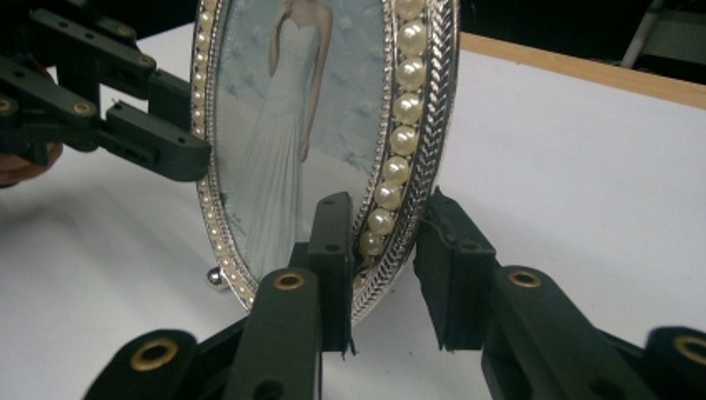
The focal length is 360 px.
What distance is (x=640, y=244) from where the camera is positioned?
0.195 m

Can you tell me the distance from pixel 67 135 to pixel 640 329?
25.3 cm

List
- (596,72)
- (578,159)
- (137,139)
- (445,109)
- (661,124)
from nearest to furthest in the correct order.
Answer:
1. (445,109)
2. (137,139)
3. (578,159)
4. (661,124)
5. (596,72)

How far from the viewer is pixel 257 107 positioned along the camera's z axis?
0.149m

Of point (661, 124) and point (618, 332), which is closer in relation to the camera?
point (618, 332)

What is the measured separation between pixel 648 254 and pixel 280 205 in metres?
0.194

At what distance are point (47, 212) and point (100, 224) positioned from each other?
4.2 cm

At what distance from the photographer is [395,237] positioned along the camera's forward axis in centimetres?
8.5

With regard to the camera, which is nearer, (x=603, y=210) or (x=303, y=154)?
(x=303, y=154)

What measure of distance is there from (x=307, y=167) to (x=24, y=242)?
0.205 meters

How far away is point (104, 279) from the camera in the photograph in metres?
0.192

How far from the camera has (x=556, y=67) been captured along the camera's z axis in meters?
0.371

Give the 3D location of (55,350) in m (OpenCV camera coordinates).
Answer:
(-0.136, 0.069, 0.165)

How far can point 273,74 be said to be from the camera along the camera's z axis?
0.129m

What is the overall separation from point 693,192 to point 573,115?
0.097 meters

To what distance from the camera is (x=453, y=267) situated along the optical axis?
0.073 metres

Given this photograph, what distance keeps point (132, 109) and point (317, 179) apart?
91 millimetres

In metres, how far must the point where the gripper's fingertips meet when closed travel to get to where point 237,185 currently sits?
0.079

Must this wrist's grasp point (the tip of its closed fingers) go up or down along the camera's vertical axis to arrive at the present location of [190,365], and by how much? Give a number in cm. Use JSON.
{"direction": "down", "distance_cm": 1.8}

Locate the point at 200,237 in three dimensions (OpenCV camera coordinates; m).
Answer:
(-0.089, 0.022, 0.211)

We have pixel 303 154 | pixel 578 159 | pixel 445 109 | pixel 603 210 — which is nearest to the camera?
pixel 445 109

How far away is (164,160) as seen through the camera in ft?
0.503

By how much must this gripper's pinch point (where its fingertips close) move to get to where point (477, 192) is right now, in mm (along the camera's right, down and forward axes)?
(70, -11, 117)

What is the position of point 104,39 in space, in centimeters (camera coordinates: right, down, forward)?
(-11.5, -7.4, 16.6)

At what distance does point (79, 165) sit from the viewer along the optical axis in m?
0.265

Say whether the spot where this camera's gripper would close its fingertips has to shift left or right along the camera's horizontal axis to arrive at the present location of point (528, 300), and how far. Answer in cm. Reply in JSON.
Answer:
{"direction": "right", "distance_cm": 2.1}

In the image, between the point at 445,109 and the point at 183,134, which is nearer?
the point at 445,109
